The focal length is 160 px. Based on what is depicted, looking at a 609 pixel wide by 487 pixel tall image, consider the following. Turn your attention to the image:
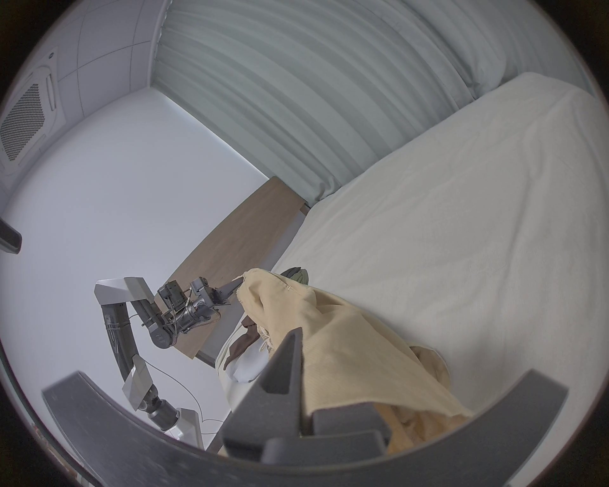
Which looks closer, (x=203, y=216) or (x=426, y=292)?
(x=426, y=292)

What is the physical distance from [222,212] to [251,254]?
0.417 m

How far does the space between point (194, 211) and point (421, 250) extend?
133.3cm

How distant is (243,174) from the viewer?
1385mm

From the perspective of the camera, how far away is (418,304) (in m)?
0.233

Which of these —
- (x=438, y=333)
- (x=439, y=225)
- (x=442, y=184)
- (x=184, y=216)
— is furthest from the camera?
(x=184, y=216)

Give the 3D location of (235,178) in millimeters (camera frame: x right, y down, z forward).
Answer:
(-605, -573, 1331)

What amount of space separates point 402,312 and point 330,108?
119.1cm

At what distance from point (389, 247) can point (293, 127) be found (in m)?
1.143

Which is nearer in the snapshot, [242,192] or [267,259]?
[267,259]

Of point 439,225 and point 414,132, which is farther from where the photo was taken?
point 414,132

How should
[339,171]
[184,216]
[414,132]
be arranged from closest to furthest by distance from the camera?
[414,132] → [184,216] → [339,171]

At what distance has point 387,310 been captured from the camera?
0.279 metres

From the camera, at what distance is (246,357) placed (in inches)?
18.54

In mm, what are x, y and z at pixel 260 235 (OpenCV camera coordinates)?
(-325, -62, 1206)

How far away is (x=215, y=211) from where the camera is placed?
1.156 m

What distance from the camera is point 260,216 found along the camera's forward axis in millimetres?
1257

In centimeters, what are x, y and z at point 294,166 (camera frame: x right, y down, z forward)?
(-8.3, -64.8, 130.0)

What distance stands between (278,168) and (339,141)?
1.892 feet

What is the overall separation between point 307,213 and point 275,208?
1.099ft

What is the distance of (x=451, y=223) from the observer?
10.64 inches

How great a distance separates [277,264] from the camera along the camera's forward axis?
3.569 ft

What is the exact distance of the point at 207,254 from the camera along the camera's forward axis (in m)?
0.969
